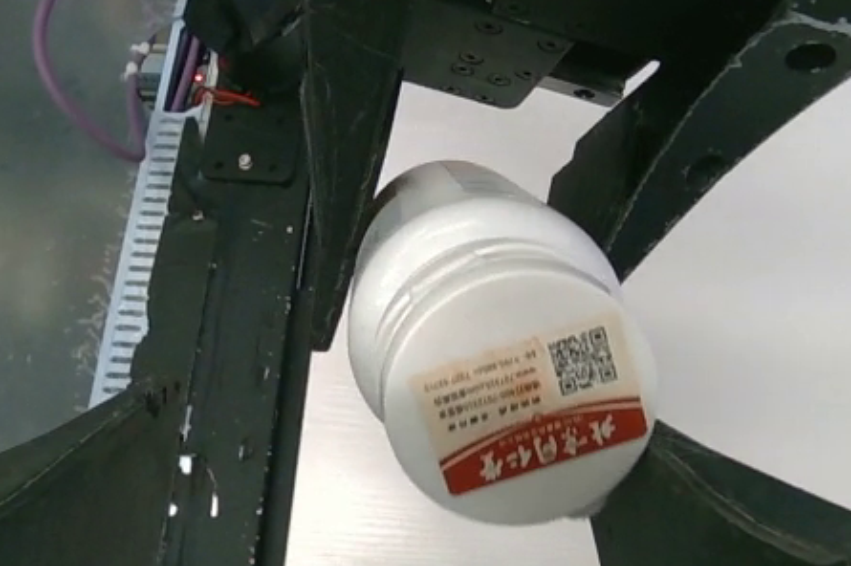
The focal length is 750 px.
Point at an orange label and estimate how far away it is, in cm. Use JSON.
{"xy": [553, 398], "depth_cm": 10.6}
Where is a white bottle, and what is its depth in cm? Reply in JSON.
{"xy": [503, 364], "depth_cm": 10.5}
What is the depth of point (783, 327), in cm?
49.7
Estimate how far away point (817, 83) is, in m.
0.132
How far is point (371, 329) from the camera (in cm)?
12.3
